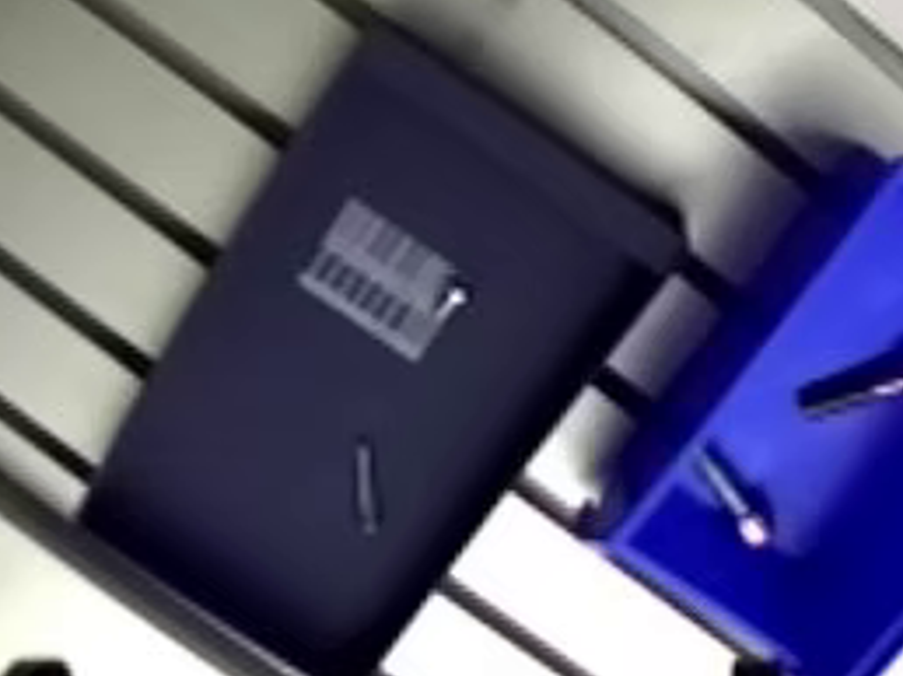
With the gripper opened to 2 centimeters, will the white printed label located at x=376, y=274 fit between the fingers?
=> No
